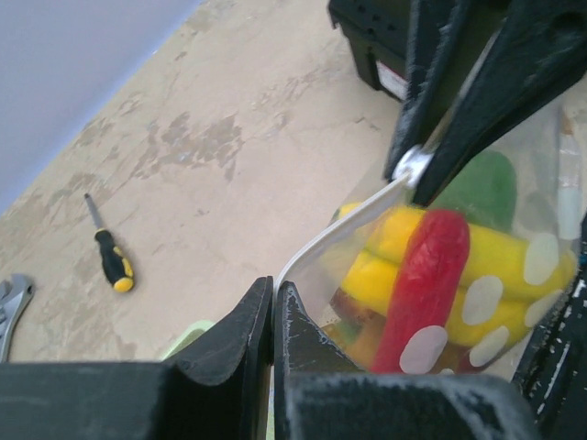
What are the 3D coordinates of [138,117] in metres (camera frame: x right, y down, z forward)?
(-0.250, -0.164, 0.636)

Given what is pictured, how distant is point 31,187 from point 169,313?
37.6cm

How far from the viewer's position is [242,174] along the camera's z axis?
19.98 inches

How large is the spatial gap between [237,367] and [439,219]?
0.433 ft

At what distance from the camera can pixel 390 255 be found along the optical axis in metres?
0.18

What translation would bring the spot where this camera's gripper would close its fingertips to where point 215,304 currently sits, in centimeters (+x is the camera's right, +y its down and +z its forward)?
(-7.7, 6.6, 27.8)

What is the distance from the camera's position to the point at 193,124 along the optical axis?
0.59m

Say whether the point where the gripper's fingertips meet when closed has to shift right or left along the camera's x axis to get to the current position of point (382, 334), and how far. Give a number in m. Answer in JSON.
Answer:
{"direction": "right", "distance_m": 0.049}

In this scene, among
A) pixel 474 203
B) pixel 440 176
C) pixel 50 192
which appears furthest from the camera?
pixel 50 192

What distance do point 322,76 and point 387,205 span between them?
0.44 meters

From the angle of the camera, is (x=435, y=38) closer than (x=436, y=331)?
Yes

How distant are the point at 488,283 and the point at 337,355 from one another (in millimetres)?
145

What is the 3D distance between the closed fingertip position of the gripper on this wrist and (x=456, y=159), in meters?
0.08

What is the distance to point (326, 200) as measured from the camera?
45.0 centimetres

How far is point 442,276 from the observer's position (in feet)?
0.59

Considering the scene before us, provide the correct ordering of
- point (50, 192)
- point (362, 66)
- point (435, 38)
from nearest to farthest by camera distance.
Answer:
point (435, 38)
point (362, 66)
point (50, 192)

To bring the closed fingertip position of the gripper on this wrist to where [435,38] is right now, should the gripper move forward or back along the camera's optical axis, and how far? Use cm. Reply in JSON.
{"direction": "back", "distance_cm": 2.3}

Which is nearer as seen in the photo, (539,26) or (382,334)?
(539,26)

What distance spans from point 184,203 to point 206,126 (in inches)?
5.20

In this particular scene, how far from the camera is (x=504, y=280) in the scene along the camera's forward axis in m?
0.20

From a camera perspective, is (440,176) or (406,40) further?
(406,40)

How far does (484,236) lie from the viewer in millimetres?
187

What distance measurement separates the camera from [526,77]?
0.11 meters

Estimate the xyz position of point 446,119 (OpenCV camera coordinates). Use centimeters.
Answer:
(5.9, -3.9, 15.2)

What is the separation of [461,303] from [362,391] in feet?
0.60

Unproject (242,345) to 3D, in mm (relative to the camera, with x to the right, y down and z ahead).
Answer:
(-11, 27, 84)

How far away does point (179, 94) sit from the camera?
633 millimetres
